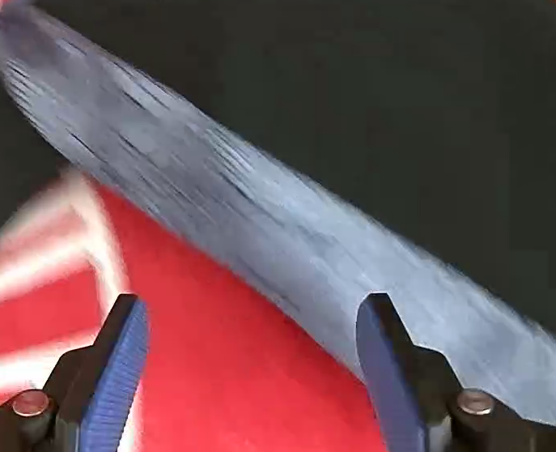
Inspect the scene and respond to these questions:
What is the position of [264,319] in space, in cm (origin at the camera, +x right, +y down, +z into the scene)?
(-0.5, 3.7, 19.4)

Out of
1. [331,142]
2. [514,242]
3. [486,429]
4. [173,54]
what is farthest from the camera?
[173,54]

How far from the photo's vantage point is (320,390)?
18.4 centimetres

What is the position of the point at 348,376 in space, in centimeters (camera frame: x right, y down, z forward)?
(2.7, 5.6, 18.0)

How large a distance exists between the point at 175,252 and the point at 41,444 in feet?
0.465

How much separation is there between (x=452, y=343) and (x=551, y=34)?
11.2cm

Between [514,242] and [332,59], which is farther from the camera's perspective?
[332,59]

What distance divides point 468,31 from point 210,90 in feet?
0.349

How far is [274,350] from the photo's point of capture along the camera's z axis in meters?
0.193

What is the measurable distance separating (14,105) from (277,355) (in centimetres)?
21.1

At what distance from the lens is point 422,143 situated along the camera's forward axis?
6.51 inches

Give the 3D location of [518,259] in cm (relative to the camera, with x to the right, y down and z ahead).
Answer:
(7.8, 1.2, 14.8)

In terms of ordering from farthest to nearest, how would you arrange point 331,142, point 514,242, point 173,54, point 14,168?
point 14,168, point 173,54, point 331,142, point 514,242

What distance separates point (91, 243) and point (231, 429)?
0.360ft

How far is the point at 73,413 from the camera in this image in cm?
7.4

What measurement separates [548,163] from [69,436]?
0.155 metres

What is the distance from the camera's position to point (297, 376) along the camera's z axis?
18.9 centimetres

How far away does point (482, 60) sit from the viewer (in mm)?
159

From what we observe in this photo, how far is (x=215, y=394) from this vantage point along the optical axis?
0.203 meters

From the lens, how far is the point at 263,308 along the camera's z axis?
0.194 meters

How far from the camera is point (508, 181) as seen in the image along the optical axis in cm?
15.3

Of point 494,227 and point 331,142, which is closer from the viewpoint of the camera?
point 494,227
